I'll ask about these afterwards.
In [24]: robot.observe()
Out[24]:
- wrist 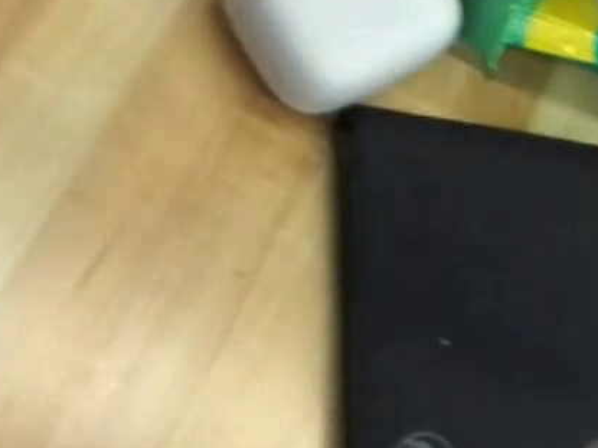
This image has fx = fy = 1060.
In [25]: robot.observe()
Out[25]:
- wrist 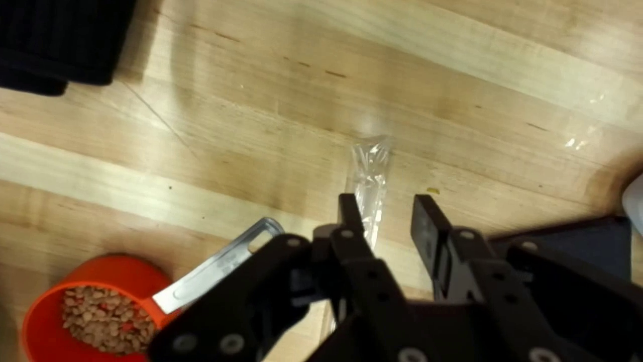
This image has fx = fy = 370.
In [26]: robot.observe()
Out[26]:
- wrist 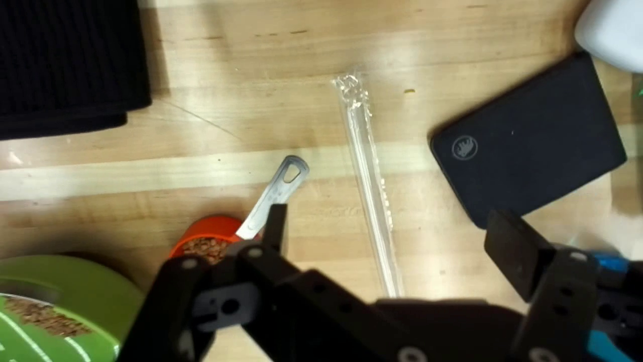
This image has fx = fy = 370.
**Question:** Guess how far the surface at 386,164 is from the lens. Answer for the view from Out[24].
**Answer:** 29.9 cm

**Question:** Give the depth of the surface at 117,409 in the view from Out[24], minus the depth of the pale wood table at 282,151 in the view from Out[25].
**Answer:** 5.3 cm

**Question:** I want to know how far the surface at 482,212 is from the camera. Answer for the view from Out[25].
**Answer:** 22.5 cm

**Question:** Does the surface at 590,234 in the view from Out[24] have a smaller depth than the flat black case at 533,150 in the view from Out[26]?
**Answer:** No

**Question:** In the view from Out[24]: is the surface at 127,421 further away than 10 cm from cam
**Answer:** Yes

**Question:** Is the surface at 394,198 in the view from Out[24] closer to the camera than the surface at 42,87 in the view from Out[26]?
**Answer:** No

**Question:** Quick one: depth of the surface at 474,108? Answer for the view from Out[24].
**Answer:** 32.7 cm

